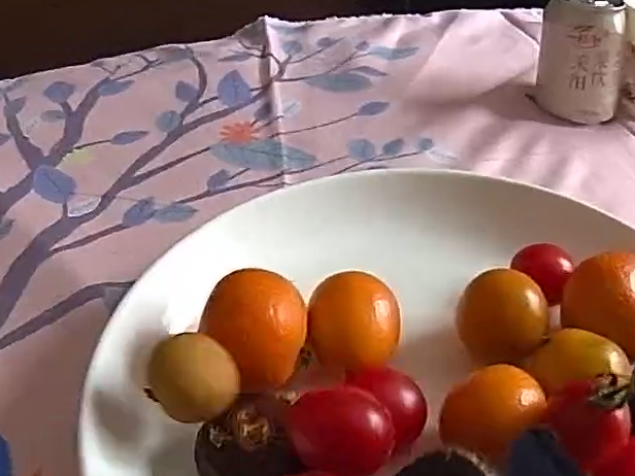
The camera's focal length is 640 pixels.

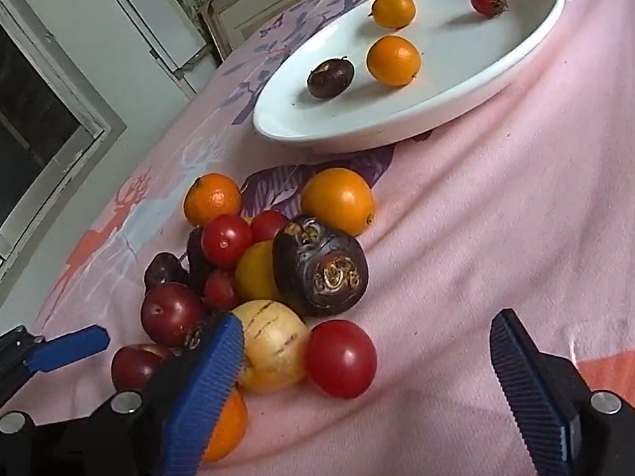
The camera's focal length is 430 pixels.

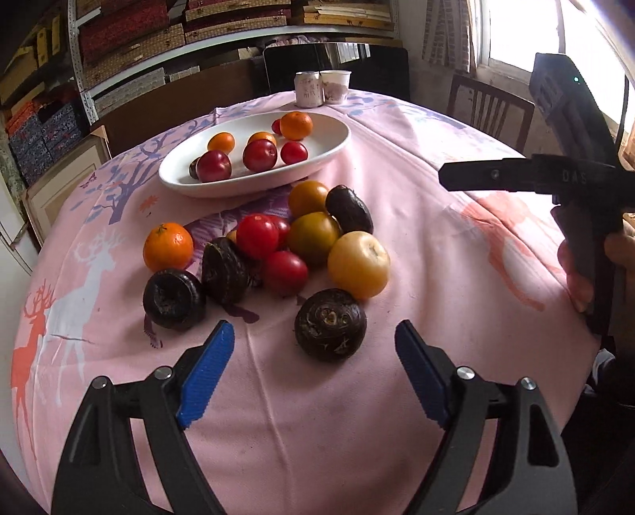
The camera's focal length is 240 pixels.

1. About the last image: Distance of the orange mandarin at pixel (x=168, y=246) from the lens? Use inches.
6.5 inches.
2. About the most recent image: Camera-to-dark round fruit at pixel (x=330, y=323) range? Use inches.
5.0 inches.
